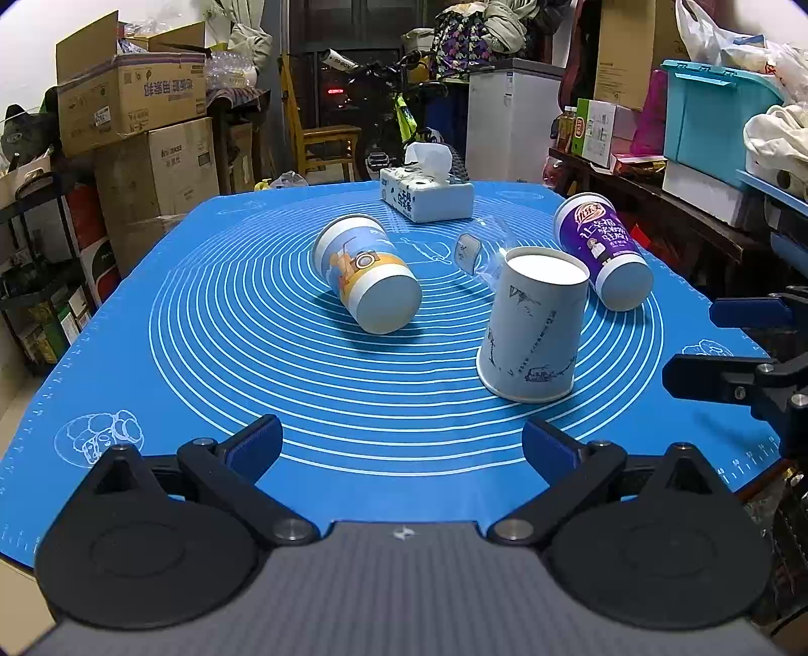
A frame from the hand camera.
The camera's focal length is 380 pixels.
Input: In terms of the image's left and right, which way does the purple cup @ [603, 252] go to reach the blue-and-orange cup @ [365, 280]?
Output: left
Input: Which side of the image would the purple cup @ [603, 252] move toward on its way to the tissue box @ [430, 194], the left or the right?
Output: left
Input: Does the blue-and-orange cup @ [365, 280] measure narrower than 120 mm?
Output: yes
